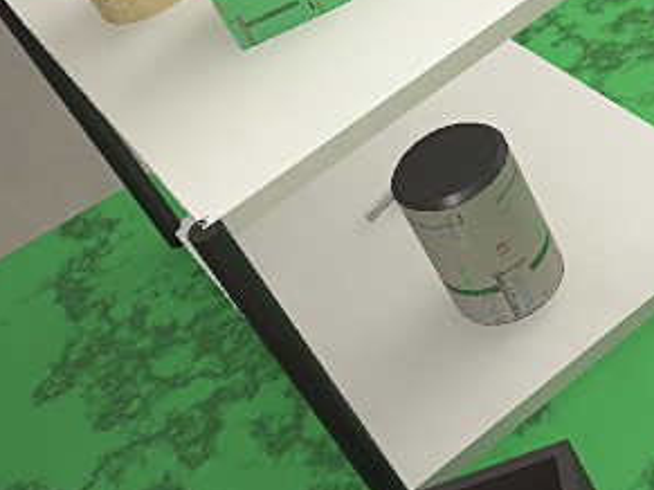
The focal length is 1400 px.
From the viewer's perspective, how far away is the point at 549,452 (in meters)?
0.700

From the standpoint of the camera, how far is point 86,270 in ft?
3.714

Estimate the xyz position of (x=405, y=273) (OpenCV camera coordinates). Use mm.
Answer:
(52, 19, 942)

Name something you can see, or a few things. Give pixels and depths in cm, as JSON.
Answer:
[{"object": "can", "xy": [477, 223], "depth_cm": 80.7}]

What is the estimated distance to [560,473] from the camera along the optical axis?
2.256 ft

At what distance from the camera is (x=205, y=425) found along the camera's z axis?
94.5 cm

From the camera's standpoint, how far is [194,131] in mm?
736

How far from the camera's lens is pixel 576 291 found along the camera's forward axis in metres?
0.858

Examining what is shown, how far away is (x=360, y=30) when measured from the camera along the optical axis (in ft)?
2.419

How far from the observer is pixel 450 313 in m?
0.895

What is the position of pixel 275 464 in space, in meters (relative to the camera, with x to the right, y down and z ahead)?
(-0.030, 0.135, 0.892)
